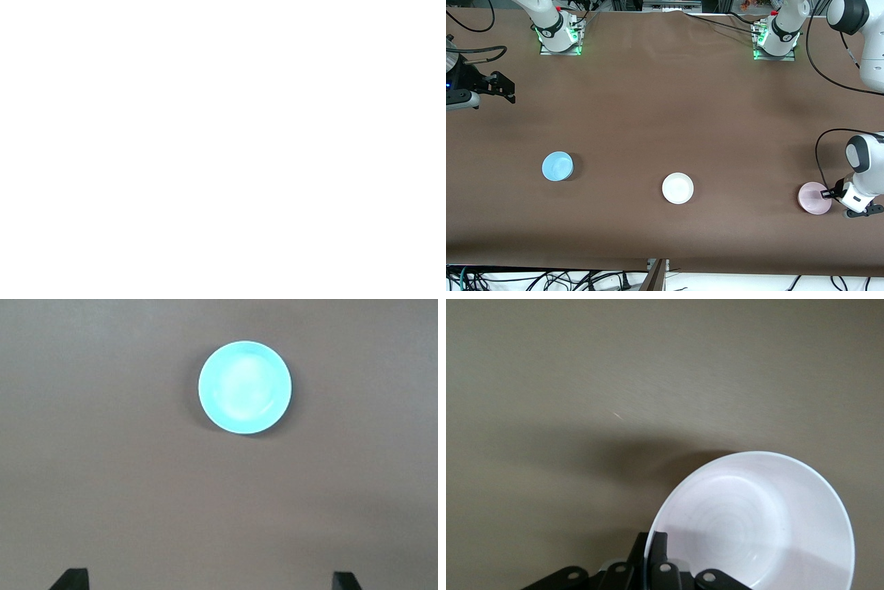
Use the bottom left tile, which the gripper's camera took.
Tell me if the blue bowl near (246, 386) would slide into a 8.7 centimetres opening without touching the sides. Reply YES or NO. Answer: NO
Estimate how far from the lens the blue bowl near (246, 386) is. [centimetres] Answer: 57.3
